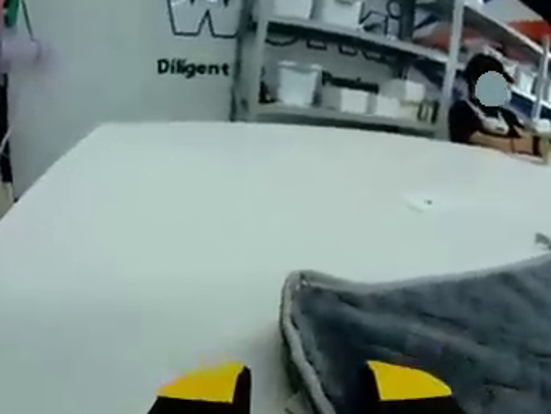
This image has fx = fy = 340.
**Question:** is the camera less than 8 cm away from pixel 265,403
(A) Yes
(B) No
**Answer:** (B) No

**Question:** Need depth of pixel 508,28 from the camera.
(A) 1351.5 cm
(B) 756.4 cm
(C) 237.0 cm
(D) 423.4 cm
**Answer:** (C) 237.0 cm

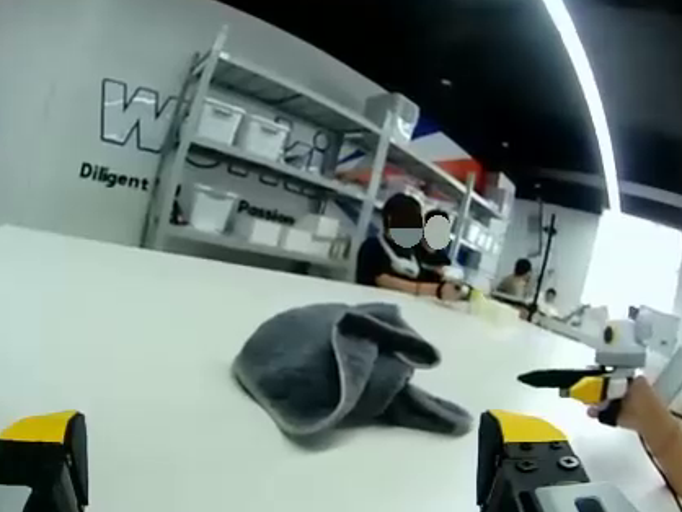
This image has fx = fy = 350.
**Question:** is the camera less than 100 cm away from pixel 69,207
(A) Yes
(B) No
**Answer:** (B) No

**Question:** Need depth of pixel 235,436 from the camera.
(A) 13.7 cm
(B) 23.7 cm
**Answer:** (B) 23.7 cm

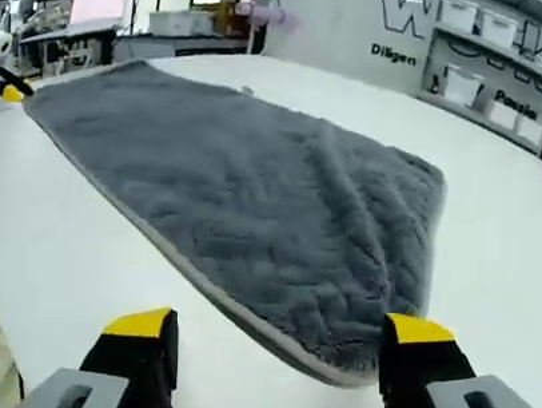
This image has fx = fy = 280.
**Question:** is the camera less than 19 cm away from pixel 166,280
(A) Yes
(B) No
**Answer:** (A) Yes

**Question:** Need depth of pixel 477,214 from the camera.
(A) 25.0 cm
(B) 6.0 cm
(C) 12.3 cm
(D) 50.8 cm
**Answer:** (A) 25.0 cm

